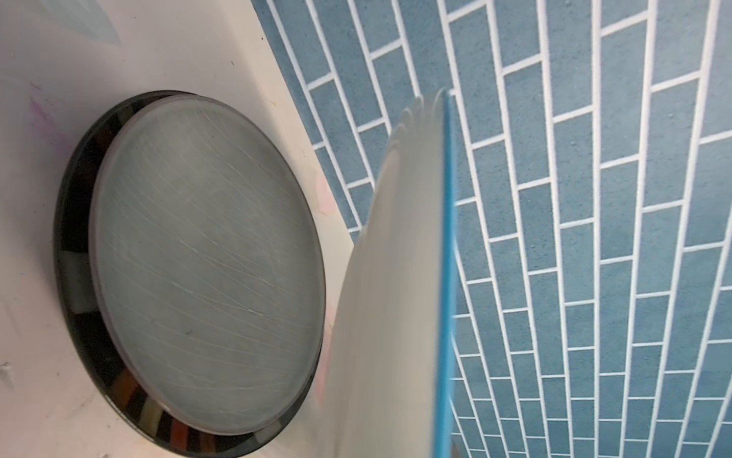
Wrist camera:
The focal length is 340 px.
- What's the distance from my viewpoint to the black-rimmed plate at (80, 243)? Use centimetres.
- 14.2 cm
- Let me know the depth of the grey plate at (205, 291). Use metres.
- 0.202 m
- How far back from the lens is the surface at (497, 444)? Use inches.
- 28.9 in
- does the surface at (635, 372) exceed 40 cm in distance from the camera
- Yes
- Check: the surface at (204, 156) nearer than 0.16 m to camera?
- No
